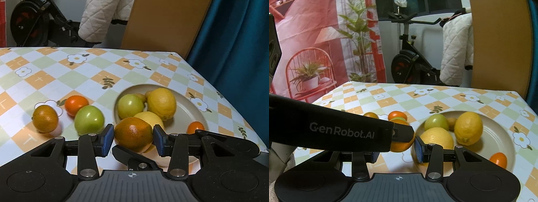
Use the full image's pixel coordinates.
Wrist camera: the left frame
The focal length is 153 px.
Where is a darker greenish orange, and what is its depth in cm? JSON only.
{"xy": [45, 118], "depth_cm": 19.0}
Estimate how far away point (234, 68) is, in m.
0.50
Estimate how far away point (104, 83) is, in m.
0.35
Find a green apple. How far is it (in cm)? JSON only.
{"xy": [129, 105], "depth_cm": 25.0}
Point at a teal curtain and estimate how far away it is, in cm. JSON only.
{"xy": [248, 25], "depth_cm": 41.1}
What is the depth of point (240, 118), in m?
0.39
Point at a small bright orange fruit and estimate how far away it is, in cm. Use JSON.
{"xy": [76, 104], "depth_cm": 23.4}
